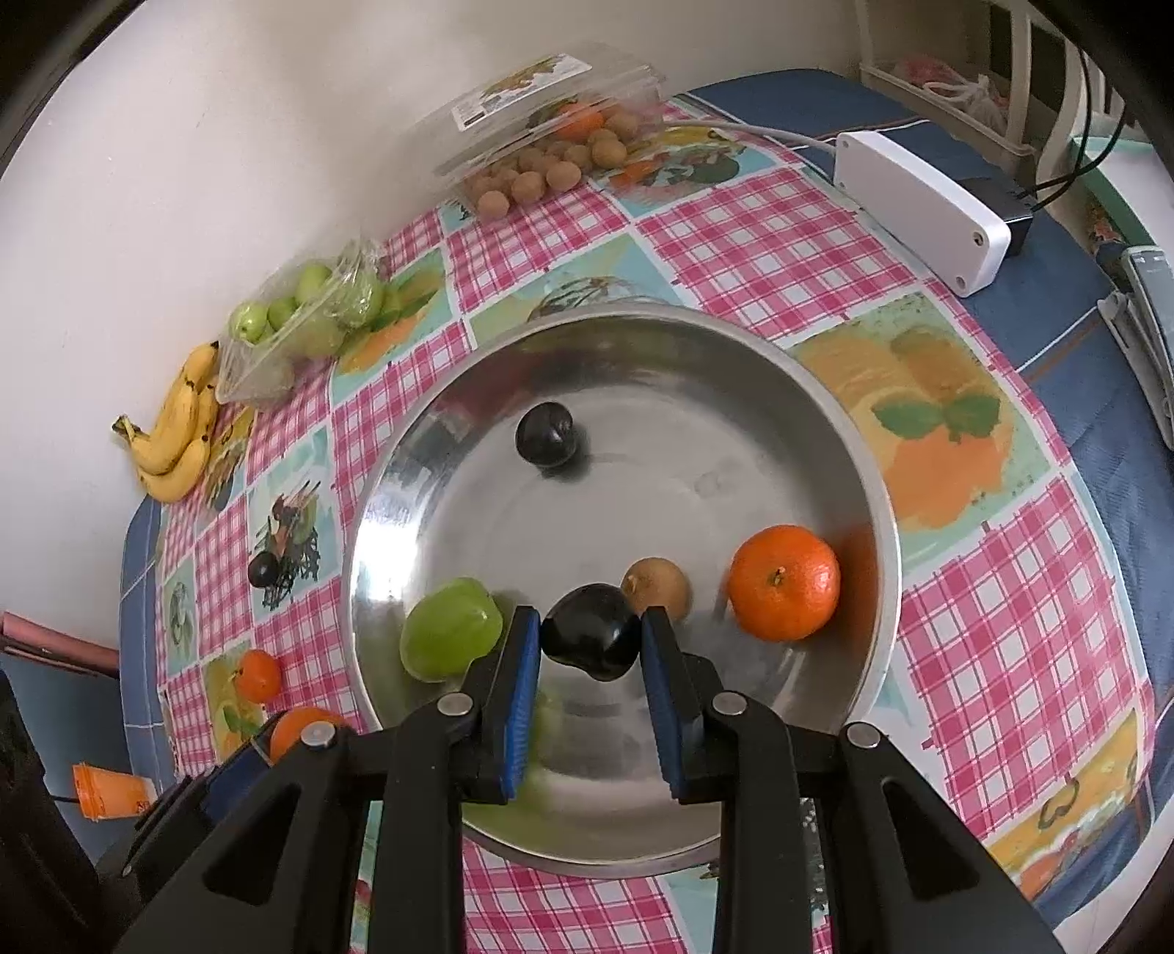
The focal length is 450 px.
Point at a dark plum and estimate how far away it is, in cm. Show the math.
Pixel: (591, 644)
Endpoints: (576, 668), (614, 586)
Apparent size = √((614 - 576)² + (668 - 586)²) = 90 px
Physical size ≈ 2.4 cm
Distance from the camera = focal length · physical size / apparent size = 450 · 2.4 / 90 = 12.0 cm
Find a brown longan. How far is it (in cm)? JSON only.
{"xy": [656, 585], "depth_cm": 15.2}
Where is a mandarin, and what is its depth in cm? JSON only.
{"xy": [784, 581], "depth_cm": 12.7}
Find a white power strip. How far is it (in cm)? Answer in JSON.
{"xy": [920, 213], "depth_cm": 14.9}
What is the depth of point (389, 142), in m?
0.275
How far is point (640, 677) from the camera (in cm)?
16.6
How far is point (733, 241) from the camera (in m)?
0.211
